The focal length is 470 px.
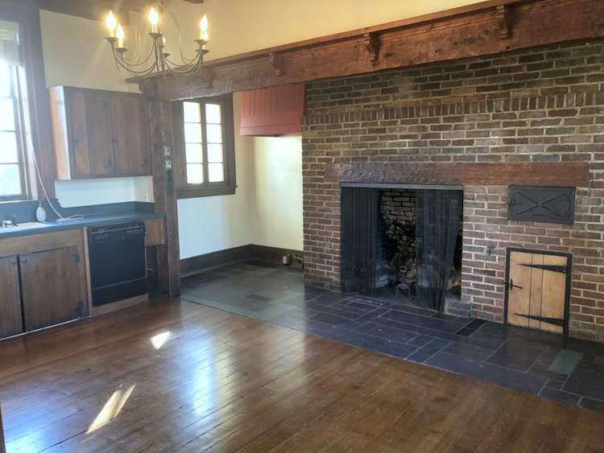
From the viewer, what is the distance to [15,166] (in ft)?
15.4

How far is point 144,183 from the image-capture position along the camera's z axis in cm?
543

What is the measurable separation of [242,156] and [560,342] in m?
4.58

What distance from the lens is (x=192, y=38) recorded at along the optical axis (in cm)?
463

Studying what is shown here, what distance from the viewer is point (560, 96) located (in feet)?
12.1

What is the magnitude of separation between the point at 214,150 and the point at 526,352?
177 inches

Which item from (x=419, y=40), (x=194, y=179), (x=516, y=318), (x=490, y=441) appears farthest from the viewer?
(x=194, y=179)

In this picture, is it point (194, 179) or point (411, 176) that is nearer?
point (411, 176)

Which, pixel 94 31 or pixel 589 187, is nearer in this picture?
pixel 589 187

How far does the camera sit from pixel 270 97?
544 centimetres

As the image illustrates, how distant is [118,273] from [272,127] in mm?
2313

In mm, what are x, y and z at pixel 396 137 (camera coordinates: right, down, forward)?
(925, -866, 4641)

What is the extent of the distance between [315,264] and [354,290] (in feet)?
1.81

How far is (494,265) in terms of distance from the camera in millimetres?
4168

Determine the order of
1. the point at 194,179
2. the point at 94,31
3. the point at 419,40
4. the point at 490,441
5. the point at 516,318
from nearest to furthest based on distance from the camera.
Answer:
the point at 490,441 < the point at 419,40 < the point at 516,318 < the point at 94,31 < the point at 194,179

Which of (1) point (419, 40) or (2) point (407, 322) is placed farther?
(2) point (407, 322)

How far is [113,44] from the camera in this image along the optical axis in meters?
2.68

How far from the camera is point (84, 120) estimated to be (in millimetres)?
4703

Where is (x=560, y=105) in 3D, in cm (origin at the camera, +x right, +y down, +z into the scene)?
(201, -95, 370)

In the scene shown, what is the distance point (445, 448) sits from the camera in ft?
7.98

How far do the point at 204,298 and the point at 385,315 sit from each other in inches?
77.5

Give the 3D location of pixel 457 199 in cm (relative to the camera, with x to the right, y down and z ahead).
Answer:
(142, -24, 436)

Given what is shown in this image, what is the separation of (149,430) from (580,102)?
12.3 feet
